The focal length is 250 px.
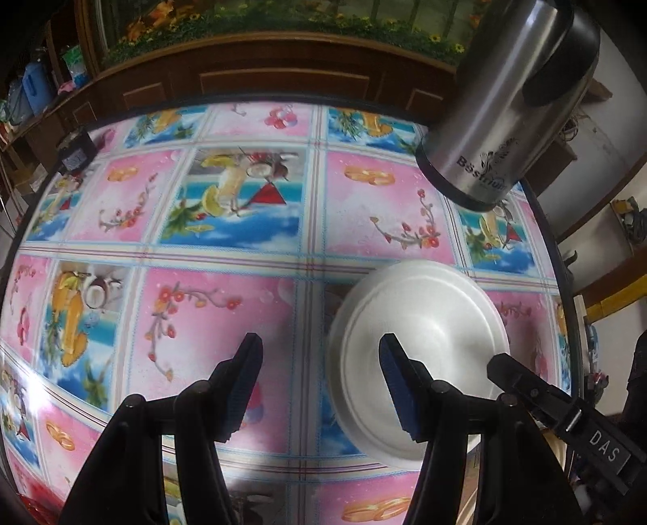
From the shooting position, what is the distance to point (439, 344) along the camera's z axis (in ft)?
0.55

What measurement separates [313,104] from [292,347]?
305mm

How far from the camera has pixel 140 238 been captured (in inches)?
7.09

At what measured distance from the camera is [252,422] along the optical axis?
0.14m

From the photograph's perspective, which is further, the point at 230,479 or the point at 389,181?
the point at 389,181

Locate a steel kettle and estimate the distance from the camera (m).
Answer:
[502,120], 0.146 m

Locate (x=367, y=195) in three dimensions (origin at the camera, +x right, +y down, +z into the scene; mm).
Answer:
(44, -74, 225)

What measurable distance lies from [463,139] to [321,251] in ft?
0.59

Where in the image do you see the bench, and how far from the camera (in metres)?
(210,315), 0.164 metres

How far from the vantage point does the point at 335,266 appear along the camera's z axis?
0.19m

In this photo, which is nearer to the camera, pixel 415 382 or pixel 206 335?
pixel 415 382

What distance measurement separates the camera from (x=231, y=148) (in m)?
0.23

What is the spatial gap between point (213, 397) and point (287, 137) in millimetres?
263

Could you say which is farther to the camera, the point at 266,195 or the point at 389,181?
the point at 389,181

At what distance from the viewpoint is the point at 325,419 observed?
144 mm

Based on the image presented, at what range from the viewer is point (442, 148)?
214mm

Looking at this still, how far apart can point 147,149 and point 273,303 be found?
0.850 ft

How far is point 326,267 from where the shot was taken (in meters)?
0.19

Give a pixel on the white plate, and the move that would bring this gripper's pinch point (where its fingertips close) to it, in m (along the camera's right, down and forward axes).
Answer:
(440, 306), offset (0.084, -0.011, 0.029)

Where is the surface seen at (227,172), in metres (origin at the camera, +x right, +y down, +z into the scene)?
(-0.091, -0.100, 0.219)
